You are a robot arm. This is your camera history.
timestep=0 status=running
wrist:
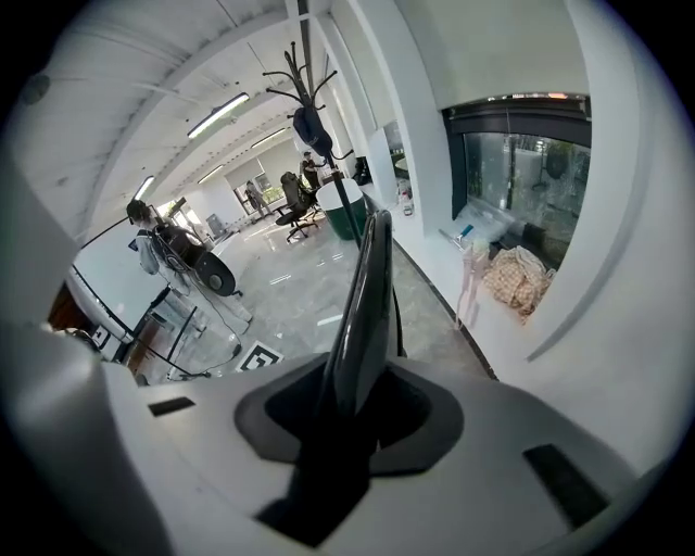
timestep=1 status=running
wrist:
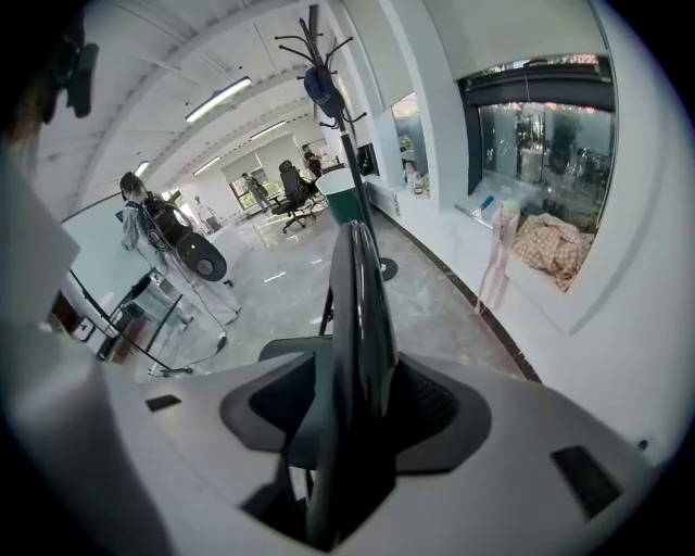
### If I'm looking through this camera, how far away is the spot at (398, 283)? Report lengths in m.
1.18

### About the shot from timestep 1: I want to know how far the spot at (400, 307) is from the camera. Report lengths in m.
1.01

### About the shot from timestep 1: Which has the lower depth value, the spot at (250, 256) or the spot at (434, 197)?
spot at (434, 197)

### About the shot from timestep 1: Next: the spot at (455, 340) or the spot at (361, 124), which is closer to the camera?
spot at (455, 340)

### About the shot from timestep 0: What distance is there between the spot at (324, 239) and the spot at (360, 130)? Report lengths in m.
1.63

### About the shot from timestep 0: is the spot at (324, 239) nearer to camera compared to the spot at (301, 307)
no

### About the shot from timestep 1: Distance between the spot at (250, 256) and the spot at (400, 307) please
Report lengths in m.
2.70

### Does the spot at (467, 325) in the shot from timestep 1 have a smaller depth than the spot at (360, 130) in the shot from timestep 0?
yes

